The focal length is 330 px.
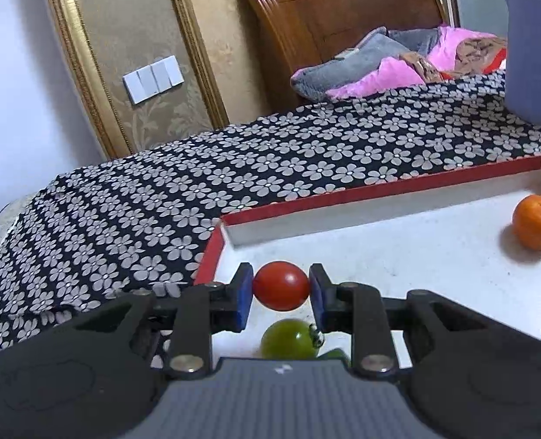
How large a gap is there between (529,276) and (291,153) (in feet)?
1.03

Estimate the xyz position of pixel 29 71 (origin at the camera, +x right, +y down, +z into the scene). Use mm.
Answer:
(-666, -384, 636)

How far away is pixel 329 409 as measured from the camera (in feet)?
0.17

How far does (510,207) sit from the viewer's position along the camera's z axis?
0.23 meters

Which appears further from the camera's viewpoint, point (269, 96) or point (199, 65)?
point (269, 96)

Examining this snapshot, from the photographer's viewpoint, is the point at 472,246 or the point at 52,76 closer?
the point at 472,246

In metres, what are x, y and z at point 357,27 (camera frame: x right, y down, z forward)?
(0.386, -0.854, 1.230)

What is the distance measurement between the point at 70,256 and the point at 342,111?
443 millimetres

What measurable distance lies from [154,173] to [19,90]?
1.959 ft

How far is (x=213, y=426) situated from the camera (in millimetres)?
47

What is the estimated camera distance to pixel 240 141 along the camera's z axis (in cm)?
49.4

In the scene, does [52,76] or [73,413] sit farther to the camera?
[52,76]

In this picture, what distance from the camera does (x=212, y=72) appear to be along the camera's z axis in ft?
3.22

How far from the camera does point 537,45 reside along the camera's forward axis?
271 mm

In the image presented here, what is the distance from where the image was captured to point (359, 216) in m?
0.26

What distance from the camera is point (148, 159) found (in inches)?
21.25

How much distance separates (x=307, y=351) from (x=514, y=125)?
404 millimetres

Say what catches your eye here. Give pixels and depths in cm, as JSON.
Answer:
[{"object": "red-rimmed white tray", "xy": [436, 180], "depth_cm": 24.2}, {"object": "wooden headboard", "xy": [336, 27], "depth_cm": 115.4}, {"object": "green tomato", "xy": [288, 340], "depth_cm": 17.3}]
